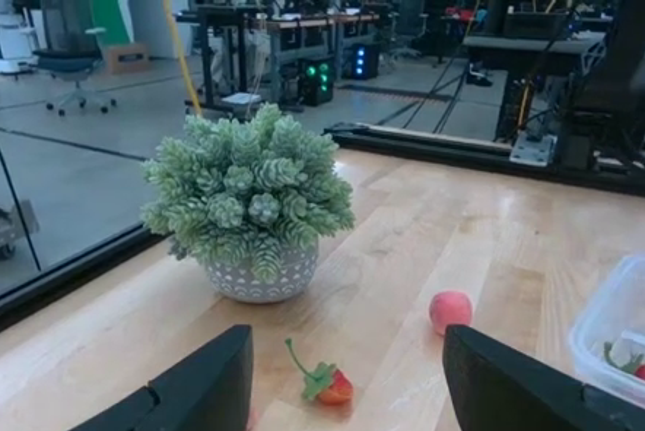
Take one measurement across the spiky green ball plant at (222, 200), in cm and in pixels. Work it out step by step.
Real span ≈ 14.6 cm
Edges: (143, 213), (346, 182)
Span in the image = √((346 − 143)² + (213 − 182)²) = 205 px
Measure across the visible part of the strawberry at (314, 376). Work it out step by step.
Real span ≈ 2.3 cm
Edges: (302, 397), (322, 363)
Span in the image = √((322 − 302)² + (397 − 363)²) = 39 px
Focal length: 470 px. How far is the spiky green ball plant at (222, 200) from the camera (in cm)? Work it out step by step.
Distance = focal length × real span ÷ span in the image = 470 × 14.6 ÷ 205 = 33.5 cm
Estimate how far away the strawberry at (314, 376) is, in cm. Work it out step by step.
Distance = focal length × real span ÷ span in the image = 470 × 2.3 ÷ 39 = 27.7 cm
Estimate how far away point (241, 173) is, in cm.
30.4
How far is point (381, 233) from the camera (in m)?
0.497
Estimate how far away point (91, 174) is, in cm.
283.8
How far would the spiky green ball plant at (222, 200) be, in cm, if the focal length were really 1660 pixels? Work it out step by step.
Distance = focal length × real span ÷ span in the image = 1660 × 14.6 ÷ 205 = 118.2 cm
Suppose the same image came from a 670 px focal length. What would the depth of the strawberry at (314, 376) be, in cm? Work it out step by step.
Distance = focal length × real span ÷ span in the image = 670 × 2.3 ÷ 39 = 39.5 cm
